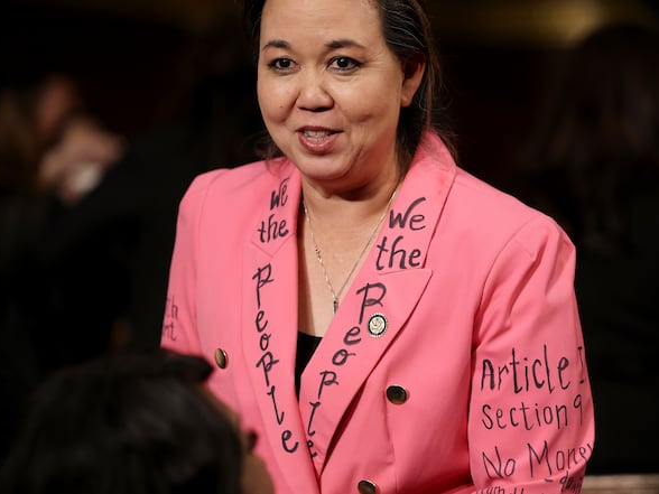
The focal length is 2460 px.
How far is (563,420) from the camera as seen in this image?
4031 mm

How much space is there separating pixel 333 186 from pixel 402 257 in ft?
0.84

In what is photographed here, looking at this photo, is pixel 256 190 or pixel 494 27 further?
pixel 494 27

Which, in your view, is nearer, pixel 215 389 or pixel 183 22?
pixel 215 389

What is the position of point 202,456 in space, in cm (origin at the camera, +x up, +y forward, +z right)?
(-26, 304, -16)

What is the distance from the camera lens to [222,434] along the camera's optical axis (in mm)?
3129

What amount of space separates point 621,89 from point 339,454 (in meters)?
2.54

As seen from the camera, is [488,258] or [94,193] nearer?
[488,258]

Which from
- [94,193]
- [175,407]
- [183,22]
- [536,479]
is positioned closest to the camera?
[175,407]

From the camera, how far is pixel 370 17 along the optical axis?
13.2 feet

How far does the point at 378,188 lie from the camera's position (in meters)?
4.40

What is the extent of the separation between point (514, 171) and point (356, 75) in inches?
107

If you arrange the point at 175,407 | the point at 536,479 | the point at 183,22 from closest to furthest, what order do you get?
the point at 175,407
the point at 536,479
the point at 183,22

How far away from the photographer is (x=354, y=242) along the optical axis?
4.43 metres

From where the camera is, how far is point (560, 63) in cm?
688

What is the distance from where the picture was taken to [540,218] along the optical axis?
159 inches

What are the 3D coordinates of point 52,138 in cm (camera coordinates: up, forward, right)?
(40, 898, -101)

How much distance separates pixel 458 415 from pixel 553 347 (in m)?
0.21

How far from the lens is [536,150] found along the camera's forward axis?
671 centimetres

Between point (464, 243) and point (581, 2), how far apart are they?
8.22 meters

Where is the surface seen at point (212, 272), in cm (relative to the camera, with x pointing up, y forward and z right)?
(-5, 449, -21)

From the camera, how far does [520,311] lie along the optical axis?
13.0 feet

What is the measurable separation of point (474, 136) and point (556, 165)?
223 inches
